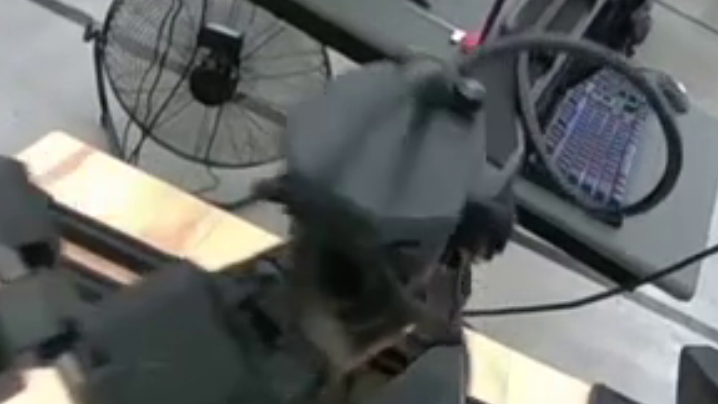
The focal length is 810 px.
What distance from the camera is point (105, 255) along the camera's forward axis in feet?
2.404

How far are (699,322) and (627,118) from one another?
5.272 ft

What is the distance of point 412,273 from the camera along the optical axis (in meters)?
0.279

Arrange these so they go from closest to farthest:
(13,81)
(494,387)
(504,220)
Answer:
1. (504,220)
2. (494,387)
3. (13,81)

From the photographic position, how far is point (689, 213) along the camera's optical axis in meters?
1.054

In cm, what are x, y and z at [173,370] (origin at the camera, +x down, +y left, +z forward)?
(5.6, 6.0, 27.9)

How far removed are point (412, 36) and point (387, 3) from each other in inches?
2.94

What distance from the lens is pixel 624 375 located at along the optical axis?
2.187m

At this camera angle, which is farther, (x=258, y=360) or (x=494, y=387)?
(x=494, y=387)

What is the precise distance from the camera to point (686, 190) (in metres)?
1.113

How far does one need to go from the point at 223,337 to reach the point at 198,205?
562mm

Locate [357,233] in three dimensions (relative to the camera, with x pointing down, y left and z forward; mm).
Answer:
(10, -1, 257)

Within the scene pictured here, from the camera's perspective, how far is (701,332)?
2.477m

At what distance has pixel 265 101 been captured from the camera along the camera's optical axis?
2.083 m

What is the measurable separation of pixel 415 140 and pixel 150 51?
189.8 cm

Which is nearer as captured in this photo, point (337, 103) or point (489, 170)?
point (337, 103)

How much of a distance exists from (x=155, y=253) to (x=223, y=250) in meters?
0.068

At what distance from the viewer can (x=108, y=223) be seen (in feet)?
2.536

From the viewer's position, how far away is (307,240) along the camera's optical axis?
280 millimetres

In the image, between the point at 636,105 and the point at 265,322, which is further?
the point at 636,105

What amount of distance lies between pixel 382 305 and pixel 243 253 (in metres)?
0.525

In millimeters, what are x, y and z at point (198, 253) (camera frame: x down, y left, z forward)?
(48, 145, 782)

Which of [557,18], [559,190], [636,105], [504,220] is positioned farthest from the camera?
[636,105]
